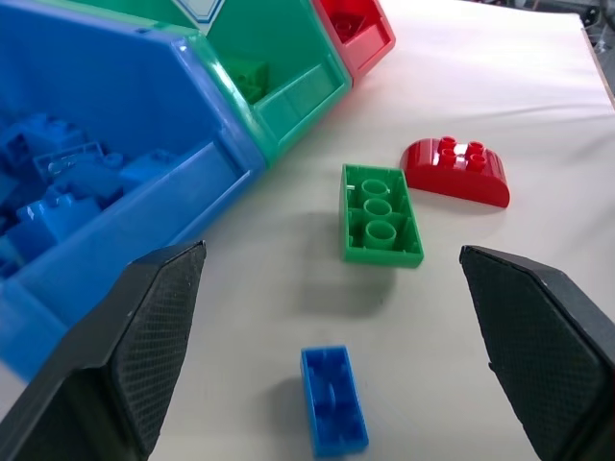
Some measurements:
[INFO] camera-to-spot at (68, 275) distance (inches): 4.2
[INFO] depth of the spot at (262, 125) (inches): 7.2
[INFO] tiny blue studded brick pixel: (332, 400)
